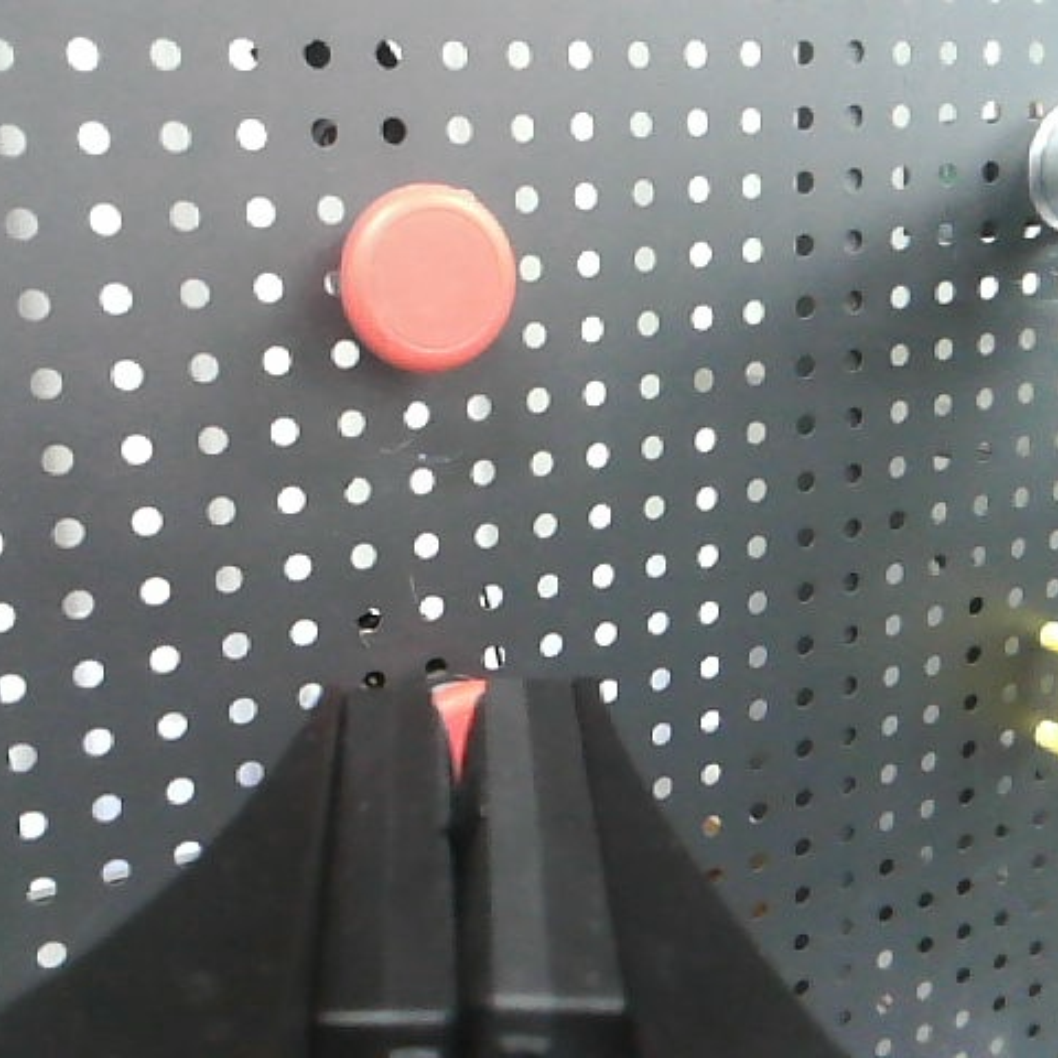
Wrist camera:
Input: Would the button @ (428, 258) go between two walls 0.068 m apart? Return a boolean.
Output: True
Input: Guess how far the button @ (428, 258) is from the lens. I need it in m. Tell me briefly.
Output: Estimated at 0.230 m.
